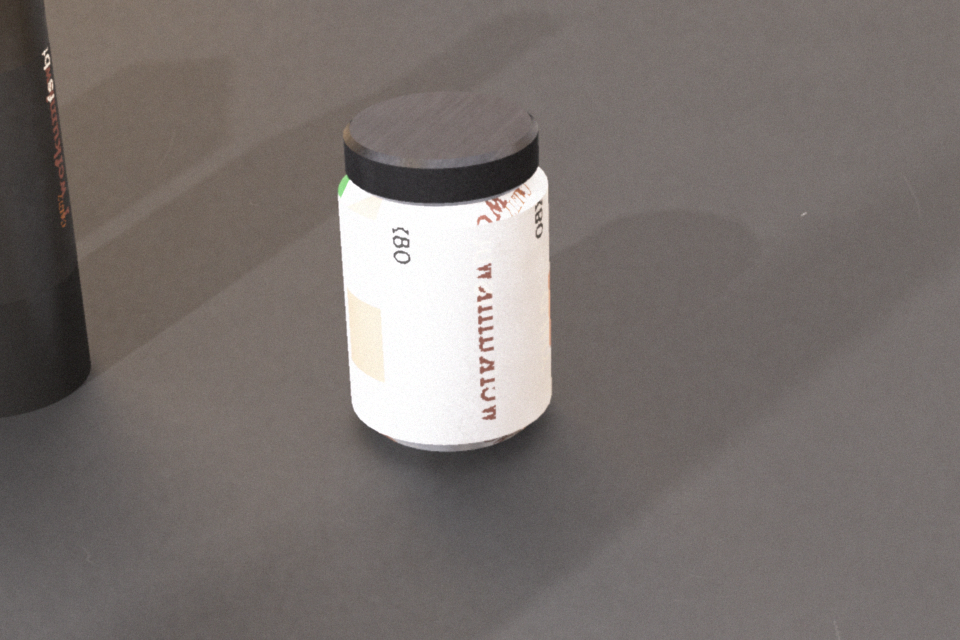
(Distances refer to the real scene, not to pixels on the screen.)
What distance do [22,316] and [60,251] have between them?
0.024m

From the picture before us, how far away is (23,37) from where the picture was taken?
638 mm

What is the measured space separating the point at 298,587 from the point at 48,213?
15.7cm

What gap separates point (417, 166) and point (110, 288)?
0.649 feet

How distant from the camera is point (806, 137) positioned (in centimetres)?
87.2

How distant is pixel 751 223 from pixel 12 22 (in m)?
0.298

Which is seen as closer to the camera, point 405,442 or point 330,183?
point 405,442

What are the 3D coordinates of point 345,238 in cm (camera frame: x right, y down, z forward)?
(-4.1, -2.5, 63.7)

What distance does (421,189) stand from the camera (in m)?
0.610

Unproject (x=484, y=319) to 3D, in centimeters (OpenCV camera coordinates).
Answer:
(0.1, 0.0, 62.9)

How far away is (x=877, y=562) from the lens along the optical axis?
1.943ft

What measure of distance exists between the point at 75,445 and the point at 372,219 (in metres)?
0.126

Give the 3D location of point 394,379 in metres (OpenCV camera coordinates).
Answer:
(-0.026, 0.018, 0.640)

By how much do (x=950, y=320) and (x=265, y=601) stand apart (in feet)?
0.890

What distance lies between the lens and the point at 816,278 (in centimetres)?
75.4

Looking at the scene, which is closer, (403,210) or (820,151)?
(403,210)

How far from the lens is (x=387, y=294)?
0.628 meters

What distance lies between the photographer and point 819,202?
81.3 centimetres

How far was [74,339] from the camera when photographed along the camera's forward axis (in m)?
0.691

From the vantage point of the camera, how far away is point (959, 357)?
0.698 metres
